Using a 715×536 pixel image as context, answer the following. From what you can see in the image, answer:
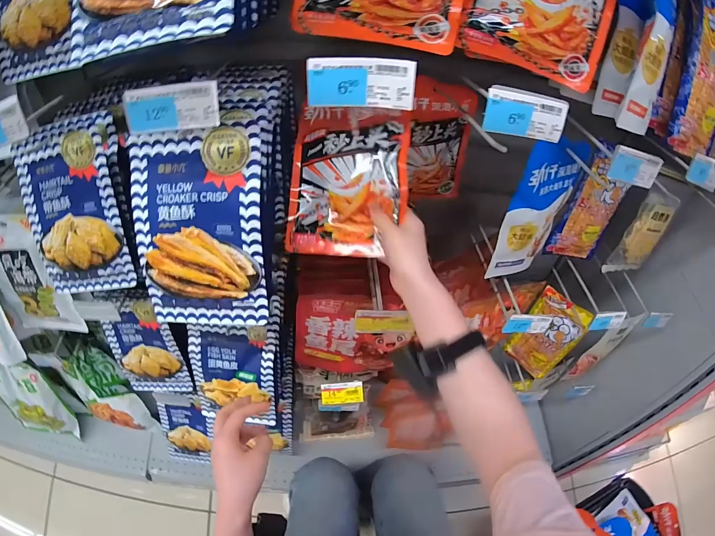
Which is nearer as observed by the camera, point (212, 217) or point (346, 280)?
point (212, 217)

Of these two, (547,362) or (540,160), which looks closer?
(540,160)

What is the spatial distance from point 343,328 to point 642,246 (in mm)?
607

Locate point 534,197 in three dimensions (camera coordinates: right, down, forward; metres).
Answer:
(0.238, -0.098, 0.467)

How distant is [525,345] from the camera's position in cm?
79.1

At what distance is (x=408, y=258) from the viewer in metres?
0.399

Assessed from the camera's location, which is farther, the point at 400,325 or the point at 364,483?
the point at 364,483

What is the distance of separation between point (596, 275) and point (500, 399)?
0.932m

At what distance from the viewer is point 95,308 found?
46.7cm

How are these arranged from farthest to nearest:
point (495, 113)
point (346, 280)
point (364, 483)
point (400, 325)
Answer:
point (364, 483), point (346, 280), point (400, 325), point (495, 113)

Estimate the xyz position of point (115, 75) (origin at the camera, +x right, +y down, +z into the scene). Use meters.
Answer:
(-0.418, -0.350, 0.504)

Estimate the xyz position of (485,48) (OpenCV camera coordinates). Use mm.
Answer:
(131, -226, 323)

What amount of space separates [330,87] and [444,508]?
2.156 feet

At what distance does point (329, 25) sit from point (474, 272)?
0.558m

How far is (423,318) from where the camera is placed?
383 millimetres

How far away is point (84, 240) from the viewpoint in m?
0.393

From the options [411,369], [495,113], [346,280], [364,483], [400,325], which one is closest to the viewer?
[495,113]

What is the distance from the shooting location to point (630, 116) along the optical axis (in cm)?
29.0

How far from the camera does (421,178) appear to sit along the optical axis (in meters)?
0.650

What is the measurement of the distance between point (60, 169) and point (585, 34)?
0.601 metres

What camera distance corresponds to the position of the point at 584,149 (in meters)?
0.468

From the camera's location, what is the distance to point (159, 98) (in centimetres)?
25.5

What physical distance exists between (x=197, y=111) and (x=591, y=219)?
2.050ft
